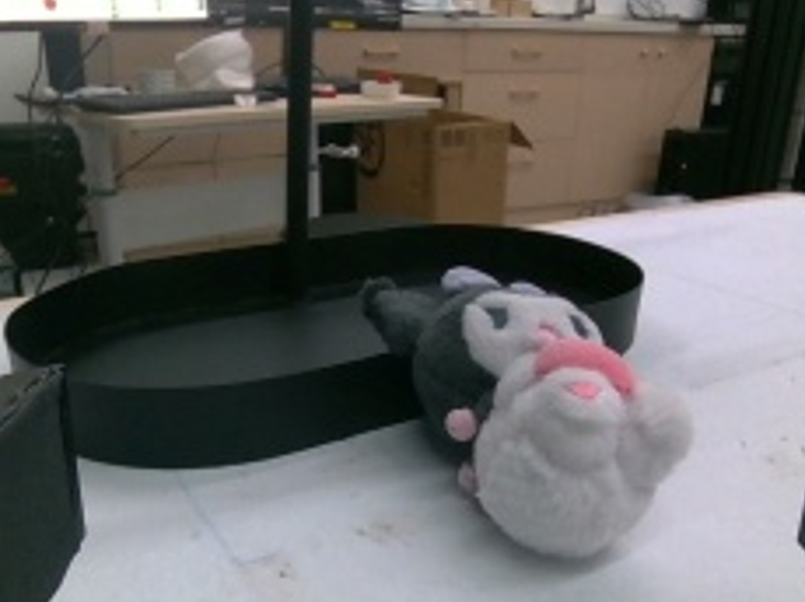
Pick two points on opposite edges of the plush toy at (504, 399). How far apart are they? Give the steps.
Physical size ≈ 6.7 cm
Edges: (450, 454), (586, 318)
Size in the image = √((586 − 450)² + (454 − 318)²) = 192 px
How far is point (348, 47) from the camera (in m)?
2.398
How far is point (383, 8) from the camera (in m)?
1.917
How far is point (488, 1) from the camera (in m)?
2.803
